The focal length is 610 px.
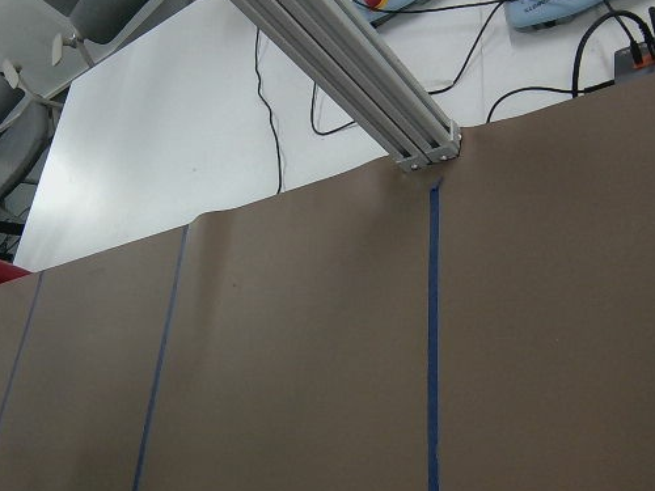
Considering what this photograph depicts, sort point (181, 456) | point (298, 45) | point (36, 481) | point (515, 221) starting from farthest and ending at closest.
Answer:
point (36, 481) → point (181, 456) → point (515, 221) → point (298, 45)

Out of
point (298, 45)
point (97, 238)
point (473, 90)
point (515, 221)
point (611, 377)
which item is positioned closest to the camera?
point (611, 377)

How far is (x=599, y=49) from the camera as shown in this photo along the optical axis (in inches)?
27.18

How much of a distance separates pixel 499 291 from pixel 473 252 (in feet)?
0.16

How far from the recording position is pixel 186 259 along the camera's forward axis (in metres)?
0.83

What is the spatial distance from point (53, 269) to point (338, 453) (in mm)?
733

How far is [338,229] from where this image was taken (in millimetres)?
679

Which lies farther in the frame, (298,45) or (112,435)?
(112,435)

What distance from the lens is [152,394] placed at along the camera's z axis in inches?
30.13

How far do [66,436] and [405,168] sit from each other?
0.61 m

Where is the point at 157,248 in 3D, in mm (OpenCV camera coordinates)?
(-251, 4, 890)

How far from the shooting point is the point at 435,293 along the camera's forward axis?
0.57 m

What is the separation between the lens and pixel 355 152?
870mm

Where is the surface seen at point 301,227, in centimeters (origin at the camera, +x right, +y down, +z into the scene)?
(-3.0, -2.2, 71.9)

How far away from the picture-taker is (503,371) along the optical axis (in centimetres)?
50.2

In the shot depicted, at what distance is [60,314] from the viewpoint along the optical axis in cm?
99.3

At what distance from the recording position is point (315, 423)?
595 millimetres

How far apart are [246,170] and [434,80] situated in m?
0.35

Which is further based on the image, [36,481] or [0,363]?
[0,363]

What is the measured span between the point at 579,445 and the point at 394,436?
157mm

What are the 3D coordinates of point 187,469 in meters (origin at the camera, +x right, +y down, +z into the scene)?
(-0.158, 0.254, 0.675)

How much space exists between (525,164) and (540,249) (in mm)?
89
